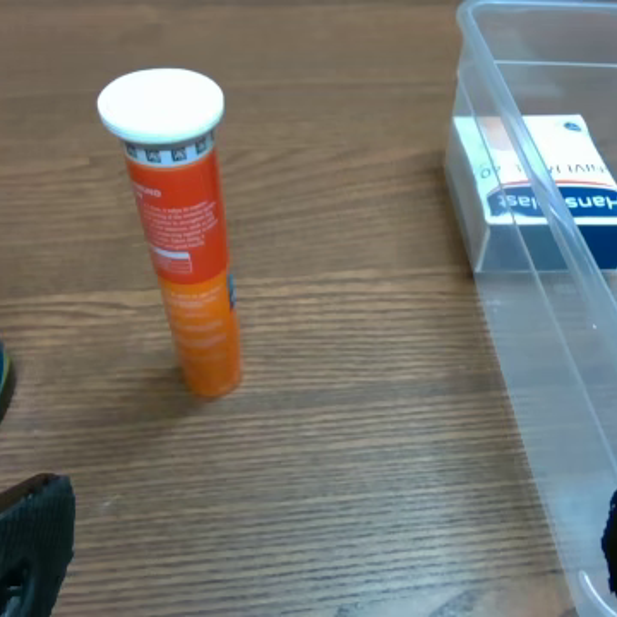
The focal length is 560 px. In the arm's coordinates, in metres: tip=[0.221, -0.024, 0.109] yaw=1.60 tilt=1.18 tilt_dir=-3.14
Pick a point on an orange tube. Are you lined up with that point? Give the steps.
Orange tube: at (170, 136)
Where the gripper would land, going straight down: below the image
Error right in the image ≈ -0.044 m
Error up in the image ≈ 0.092 m
Image right, in the arm's axes = (cos(yaw), sin(yaw)) = (cos(1.60), sin(1.60)) = (-0.029, 1.000)
Image up, in the arm's axes = (-sin(yaw), cos(yaw)) = (-1.000, -0.029)
Move = error right * image right + error up * image up = -0.044 * (-0.029, 1.000) + 0.092 * (-1.000, -0.029) = (-0.091, -0.047) m
Target = tip + move = (0.221, -0.024) + (-0.091, -0.047) = (0.130, -0.071) m
Distance to move = sqrt((-0.091)^2 + (-0.047)^2) = 0.102 m
Lined up (within 0.02 m)? 0.102 >= 0.02, so no
